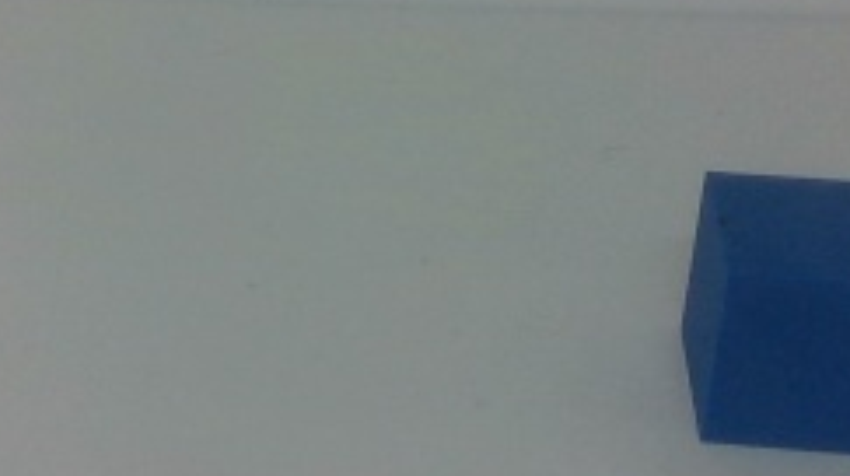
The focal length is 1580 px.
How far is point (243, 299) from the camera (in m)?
0.449
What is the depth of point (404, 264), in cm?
46.5
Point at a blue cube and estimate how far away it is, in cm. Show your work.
Pixel: (813, 292)
Edges: (804, 445), (824, 180)
Apparent size = sqrt((824 - 804)^2 + (445 - 180)^2) = 266 px
Real size ≈ 6.6 cm
Depth = focal length * real size / apparent size = 1580 * 6.6 / 266 = 39.2 cm
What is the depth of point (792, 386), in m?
0.378
